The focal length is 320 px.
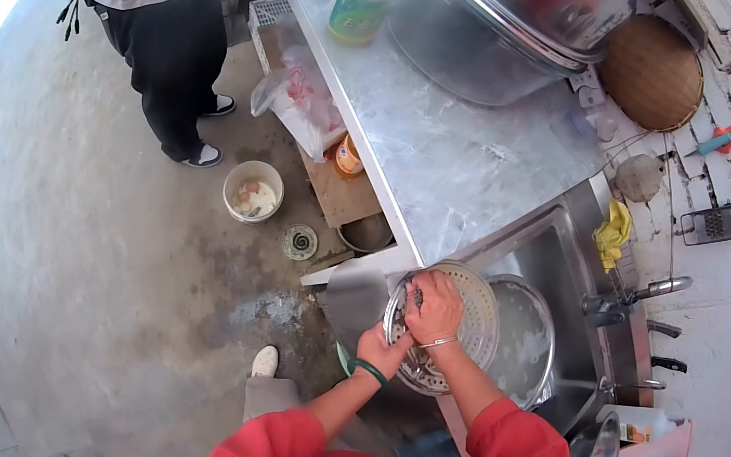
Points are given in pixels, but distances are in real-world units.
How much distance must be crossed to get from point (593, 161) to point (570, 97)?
164 mm

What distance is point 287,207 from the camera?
1277 millimetres

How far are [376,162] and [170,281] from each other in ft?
3.43

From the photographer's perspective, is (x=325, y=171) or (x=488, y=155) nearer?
(x=488, y=155)

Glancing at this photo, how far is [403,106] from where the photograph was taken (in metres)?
0.41

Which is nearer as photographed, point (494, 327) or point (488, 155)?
point (488, 155)

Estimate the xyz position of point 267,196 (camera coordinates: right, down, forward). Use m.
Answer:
(-0.398, -0.130, 1.253)

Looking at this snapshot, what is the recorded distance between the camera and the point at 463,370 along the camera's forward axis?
1.336ft

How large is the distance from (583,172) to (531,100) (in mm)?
188

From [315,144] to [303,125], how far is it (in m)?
0.06

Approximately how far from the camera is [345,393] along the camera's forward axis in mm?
377

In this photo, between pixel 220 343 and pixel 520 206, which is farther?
pixel 220 343

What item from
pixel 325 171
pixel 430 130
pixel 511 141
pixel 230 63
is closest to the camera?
pixel 430 130

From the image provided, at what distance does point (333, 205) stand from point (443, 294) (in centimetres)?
52.5

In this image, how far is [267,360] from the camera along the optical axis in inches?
42.54

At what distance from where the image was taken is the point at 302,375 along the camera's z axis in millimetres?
1166

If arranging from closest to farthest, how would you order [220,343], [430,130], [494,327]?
[430,130]
[494,327]
[220,343]

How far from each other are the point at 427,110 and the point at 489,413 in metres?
0.42

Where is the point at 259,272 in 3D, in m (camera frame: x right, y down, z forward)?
(-0.413, 0.167, 1.187)

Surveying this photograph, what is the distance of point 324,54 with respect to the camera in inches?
15.58

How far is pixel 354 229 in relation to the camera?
1198mm

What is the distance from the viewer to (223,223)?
1.20 m

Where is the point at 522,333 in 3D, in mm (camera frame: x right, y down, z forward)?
(394, 262, 703)
